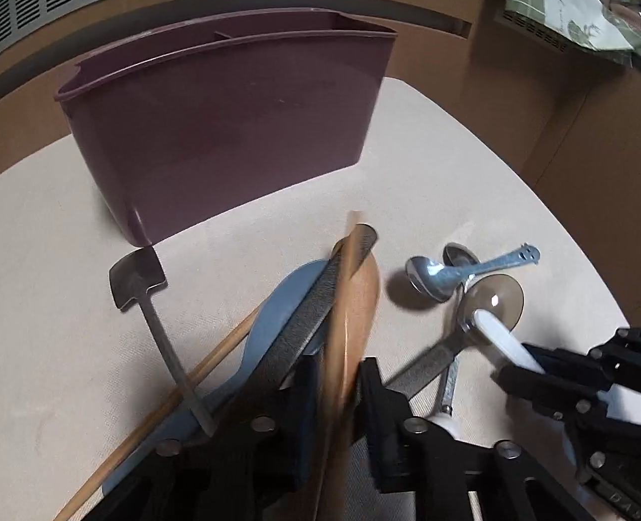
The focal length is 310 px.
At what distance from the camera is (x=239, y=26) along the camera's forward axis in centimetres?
15.7

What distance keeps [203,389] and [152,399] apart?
0.026 metres

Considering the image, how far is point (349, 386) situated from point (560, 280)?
192mm

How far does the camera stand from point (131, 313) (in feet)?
0.455

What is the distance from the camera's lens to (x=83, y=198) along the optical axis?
18.5 centimetres

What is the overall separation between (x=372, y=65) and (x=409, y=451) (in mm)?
189

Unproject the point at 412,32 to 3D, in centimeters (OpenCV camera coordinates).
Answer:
(11.7, -31.3, 32.0)

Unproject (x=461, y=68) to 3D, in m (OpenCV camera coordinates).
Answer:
(0.221, -0.317, 0.390)

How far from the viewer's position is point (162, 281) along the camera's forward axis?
0.150m

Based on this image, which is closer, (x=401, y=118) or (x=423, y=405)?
(x=423, y=405)

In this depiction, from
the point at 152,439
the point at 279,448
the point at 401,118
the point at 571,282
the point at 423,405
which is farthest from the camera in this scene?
the point at 401,118

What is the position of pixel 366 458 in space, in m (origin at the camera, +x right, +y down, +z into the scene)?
(0.019, 0.084, 0.110)

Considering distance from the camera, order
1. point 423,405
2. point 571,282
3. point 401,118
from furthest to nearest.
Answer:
point 401,118
point 571,282
point 423,405

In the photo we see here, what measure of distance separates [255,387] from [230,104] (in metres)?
0.128

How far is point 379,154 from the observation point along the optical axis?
0.240 meters

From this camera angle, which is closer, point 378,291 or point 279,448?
point 279,448

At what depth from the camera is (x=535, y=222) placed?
0.219 meters

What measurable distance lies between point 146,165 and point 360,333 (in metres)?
0.127

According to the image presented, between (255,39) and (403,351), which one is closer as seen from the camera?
(255,39)

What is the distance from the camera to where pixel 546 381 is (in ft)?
0.352

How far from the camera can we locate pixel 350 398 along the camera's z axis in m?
0.107

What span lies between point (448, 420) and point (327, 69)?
18.1 centimetres

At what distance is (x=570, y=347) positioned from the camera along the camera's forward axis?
15.0cm
